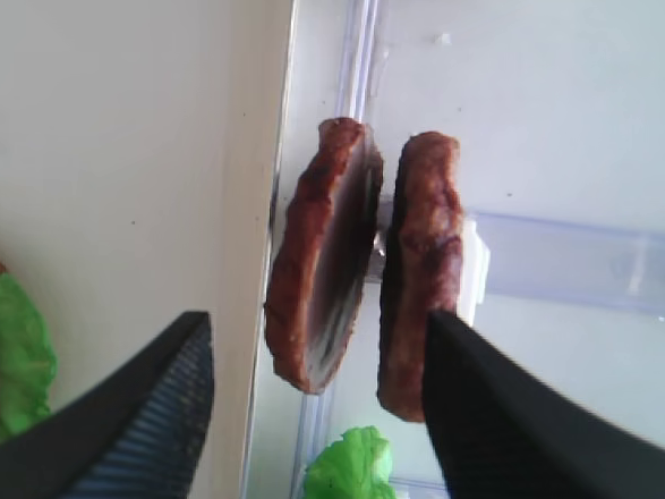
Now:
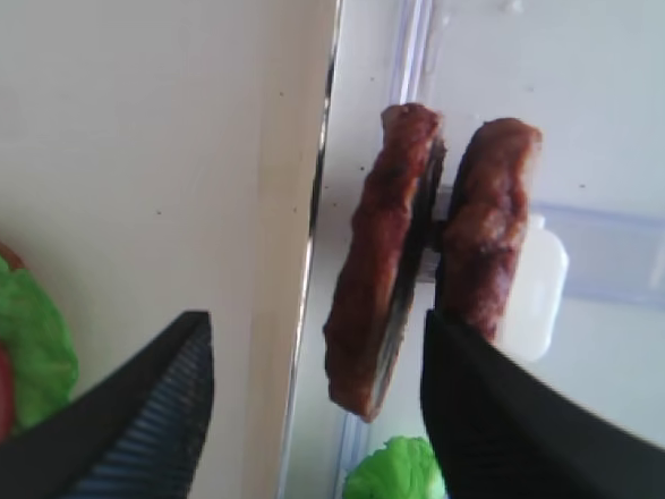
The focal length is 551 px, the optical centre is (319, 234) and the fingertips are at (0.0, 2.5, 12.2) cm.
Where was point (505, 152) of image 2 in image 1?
[432, 159]
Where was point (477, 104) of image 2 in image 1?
[413, 121]
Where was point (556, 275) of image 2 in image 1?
[482, 267]
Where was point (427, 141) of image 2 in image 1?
[351, 146]
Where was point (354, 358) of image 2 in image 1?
[286, 328]
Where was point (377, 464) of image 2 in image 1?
[335, 454]
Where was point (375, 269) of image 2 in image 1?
[303, 250]
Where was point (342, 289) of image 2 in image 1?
[277, 268]
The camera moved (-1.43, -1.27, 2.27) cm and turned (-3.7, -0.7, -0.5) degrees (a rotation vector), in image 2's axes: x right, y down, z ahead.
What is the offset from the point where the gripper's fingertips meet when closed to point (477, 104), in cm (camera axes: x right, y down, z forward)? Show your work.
Same point in image 1: (413, 121)
Lens distortion: small
Without the rotation = (413, 121) rotated by (3.7, 0.7, 0.5) degrees = (423, 84)
Shift in x = 423 - 477 = -54 px
Pixels from centre = 423 - 319 = 104 px
Depth = (focal length × move right - pixels from centre × move ahead) / shift = (551 × (-1.43) - 104 × 2.27) / (-54) = (-787.93 - 236.08) / (-54) = -1024.01 / (-54) = 19.0 cm
Right of the camera = (x - centre x) × depth / focal length = (477 - 319) × 19.0 / 551 = 5.4 cm
Down from the camera = (y - centre y) × depth / focal length = (104 - 234) × 19.0 / 551 = -4.5 cm
Offset = (right, down, depth) - fingertips = (5.4, -4.5, 19.0) - (0.0, 2.5, 12.2) = (5.4, -7.0, 6.8) cm
Would the fingertips close on that exact spot? no
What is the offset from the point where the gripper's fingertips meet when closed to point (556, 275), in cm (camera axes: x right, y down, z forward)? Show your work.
Same point in image 1: (482, 267)
Lens distortion: small
Without the rotation = (482, 267) rotated by (3.7, 0.7, 0.5) degrees = (489, 233)
Shift in x = 489 - 556 = -67 px
Pixels from centre = 489 - 319 = 170 px
Depth = (focal length × move right - pixels from centre × move ahead) / shift = (551 × (-1.43) - 170 × 2.27) / (-67) = (-787.93 - 385.9) / (-67) = -1173.83 / (-67) = 17.5 cm
Right of the camera = (x - centre x) × depth / focal length = (556 - 319) × 17.5 / 551 = 7.5 cm
Down from the camera = (y - centre y) × depth / focal length = (275 - 234) × 17.5 / 551 = 1.3 cm
Offset = (right, down, depth) - fingertips = (7.5, 1.3, 17.5) - (0.0, 2.5, 12.2) = (7.5, -1.2, 5.3) cm
Would the fingertips close on that exact spot? no
